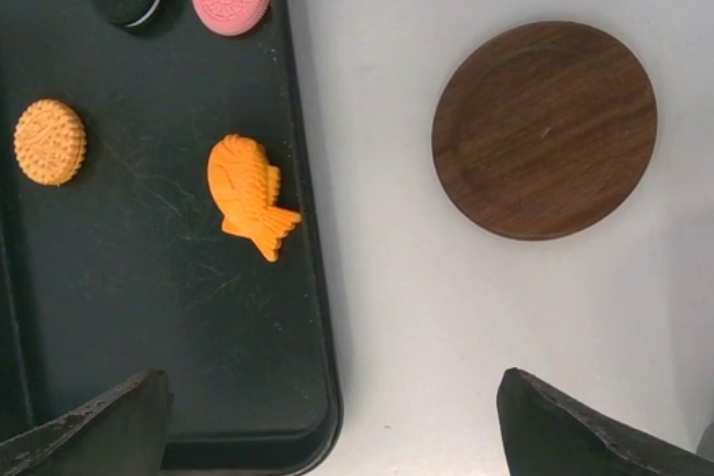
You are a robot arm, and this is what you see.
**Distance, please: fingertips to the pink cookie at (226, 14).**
about 220 mm

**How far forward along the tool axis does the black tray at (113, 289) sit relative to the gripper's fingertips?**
about 143 mm

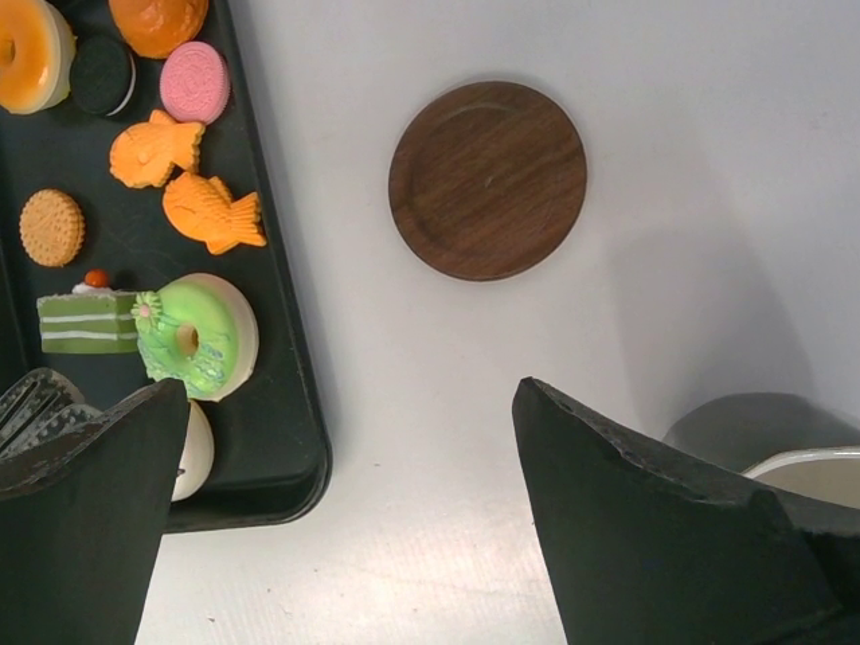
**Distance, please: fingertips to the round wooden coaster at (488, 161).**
about 154 mm

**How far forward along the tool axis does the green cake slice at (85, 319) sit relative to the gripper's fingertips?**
about 126 mm

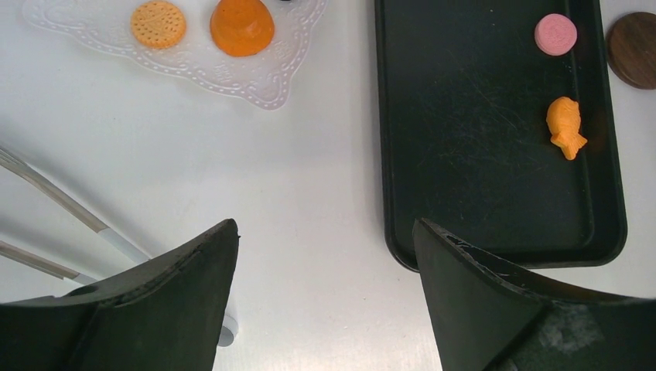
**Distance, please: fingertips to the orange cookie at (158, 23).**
about 284 mm

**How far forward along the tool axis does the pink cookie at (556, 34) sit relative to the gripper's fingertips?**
about 274 mm

